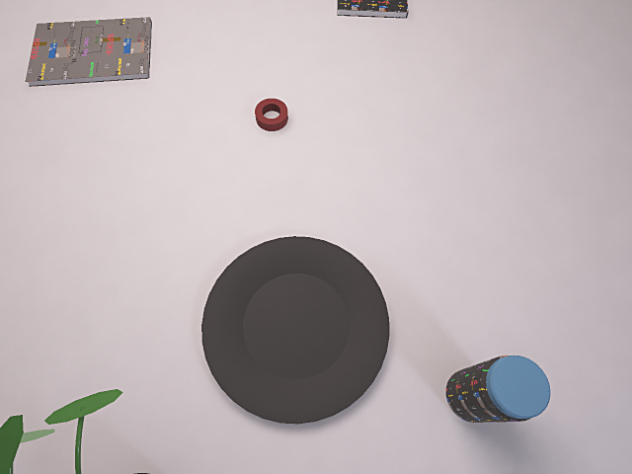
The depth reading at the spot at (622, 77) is 0.812 m.
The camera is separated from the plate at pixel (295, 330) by 0.601 m.
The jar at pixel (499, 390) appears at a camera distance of 0.436 m.
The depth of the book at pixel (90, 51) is 0.786 m.
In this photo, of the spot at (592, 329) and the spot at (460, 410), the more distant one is the spot at (592, 329).
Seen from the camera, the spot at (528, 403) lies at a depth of 0.432 m.
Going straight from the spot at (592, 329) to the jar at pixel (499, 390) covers 0.279 m.
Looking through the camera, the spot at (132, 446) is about 0.541 m away.
